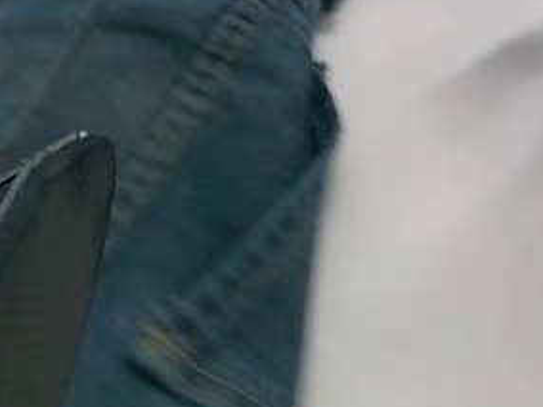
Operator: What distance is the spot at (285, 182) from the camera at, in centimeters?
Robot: That's 22.9 centimeters.
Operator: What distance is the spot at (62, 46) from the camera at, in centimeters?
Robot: That's 22.8 centimeters.
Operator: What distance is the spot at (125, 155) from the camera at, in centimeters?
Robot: That's 21.1 centimeters.
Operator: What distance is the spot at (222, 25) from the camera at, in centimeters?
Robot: That's 23.9 centimeters.
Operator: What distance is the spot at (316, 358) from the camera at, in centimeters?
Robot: That's 21.4 centimeters.
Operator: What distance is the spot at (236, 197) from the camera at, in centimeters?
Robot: That's 21.9 centimeters.
